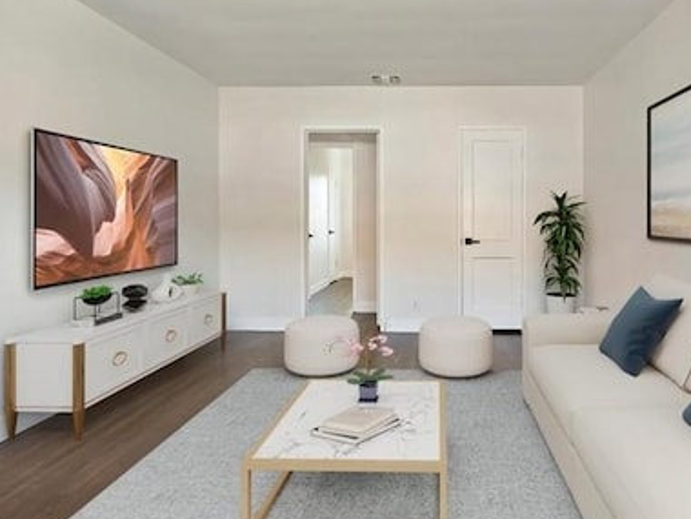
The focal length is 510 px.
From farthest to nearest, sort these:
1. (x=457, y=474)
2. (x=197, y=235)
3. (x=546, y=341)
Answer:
1. (x=197, y=235)
2. (x=546, y=341)
3. (x=457, y=474)

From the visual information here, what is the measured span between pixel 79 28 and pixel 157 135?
1097mm

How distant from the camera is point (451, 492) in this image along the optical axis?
2.16 meters

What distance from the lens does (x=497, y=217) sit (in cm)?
536

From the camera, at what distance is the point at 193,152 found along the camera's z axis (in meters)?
5.27

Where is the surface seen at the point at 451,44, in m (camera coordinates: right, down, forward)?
(0.88, -1.74, 4.02)

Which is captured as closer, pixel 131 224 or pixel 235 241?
pixel 131 224

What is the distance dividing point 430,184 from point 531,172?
1109mm

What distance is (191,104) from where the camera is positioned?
5211 mm

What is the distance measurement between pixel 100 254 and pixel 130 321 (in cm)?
60

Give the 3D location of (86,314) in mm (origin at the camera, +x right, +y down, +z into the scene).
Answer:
(-1689, 361, 3735)

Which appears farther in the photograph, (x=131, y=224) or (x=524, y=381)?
(x=131, y=224)

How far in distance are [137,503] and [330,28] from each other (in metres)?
3.20

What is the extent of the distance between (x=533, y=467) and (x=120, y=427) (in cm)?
232

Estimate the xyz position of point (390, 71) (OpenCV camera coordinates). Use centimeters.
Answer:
(46, -181, 489)

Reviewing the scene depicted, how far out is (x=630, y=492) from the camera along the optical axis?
1377mm

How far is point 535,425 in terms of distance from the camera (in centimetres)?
279

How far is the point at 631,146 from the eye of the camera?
3755 mm

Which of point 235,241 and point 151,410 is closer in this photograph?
point 151,410

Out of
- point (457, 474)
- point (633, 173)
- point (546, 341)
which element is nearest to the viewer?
point (457, 474)

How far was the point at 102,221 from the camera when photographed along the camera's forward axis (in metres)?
3.85

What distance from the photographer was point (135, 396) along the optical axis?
3.76m

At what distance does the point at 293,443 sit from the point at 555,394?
1.19 m
